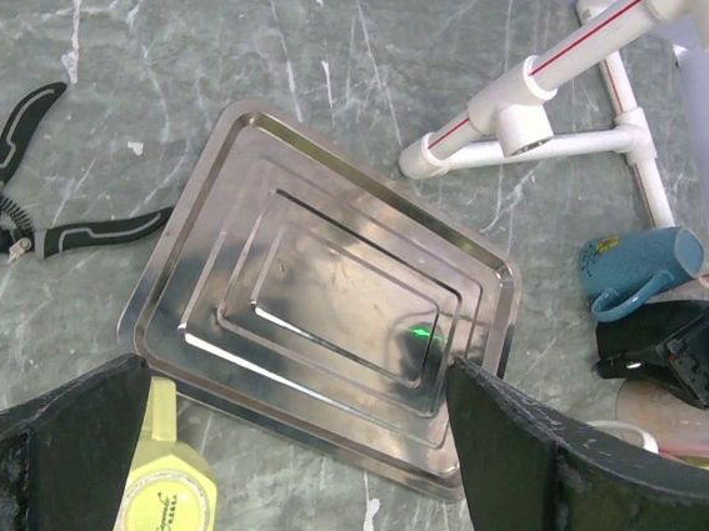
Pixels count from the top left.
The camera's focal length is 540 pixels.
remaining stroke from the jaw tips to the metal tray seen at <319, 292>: 8.9 in
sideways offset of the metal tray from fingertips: Right 0.3 in
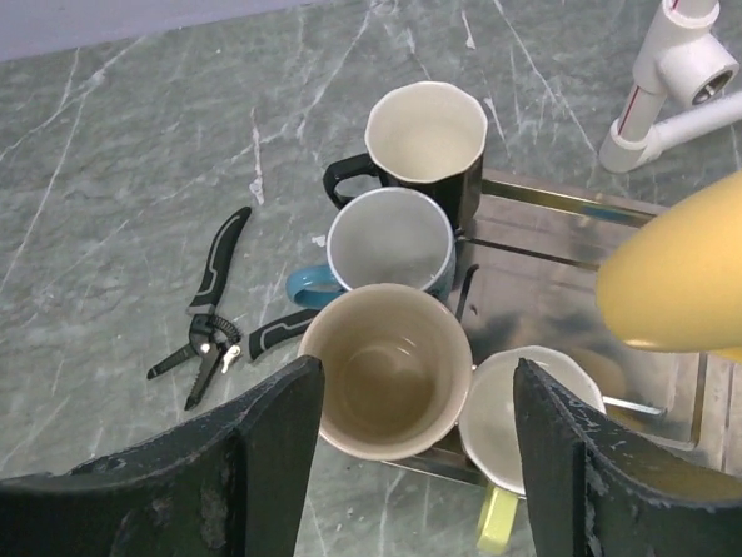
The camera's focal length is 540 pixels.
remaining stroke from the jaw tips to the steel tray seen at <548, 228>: 10.4 in
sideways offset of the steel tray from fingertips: Right 3.8 in
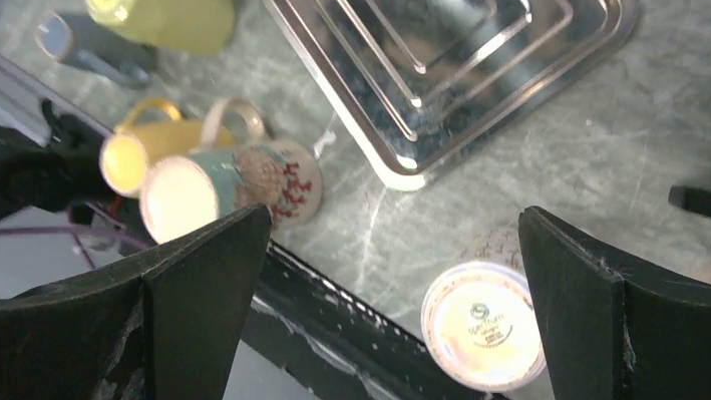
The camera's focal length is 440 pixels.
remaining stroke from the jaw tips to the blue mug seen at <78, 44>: 10.7 in
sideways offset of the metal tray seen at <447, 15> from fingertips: Right 1.5 in
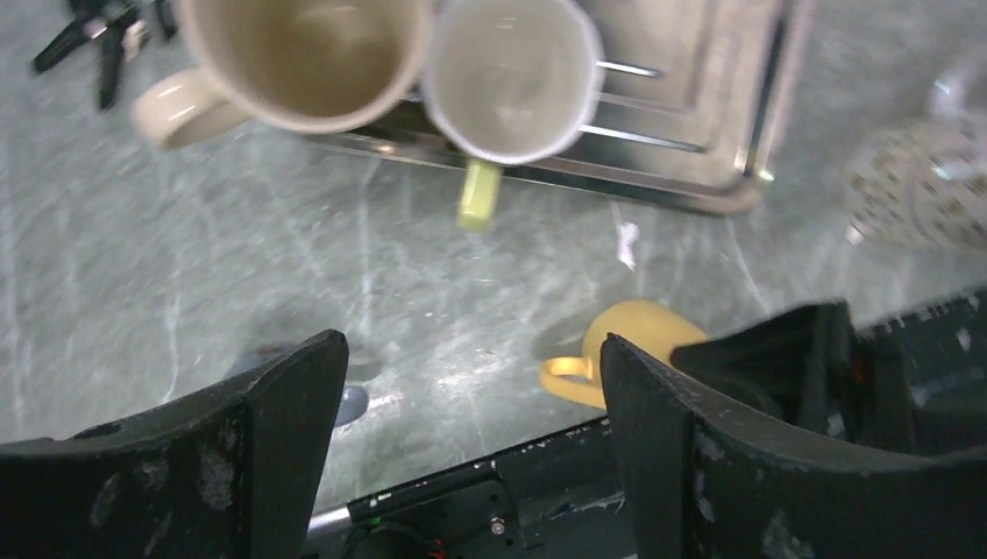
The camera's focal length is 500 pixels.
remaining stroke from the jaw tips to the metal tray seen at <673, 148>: 8.6 in
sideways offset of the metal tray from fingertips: Right 5.2 in
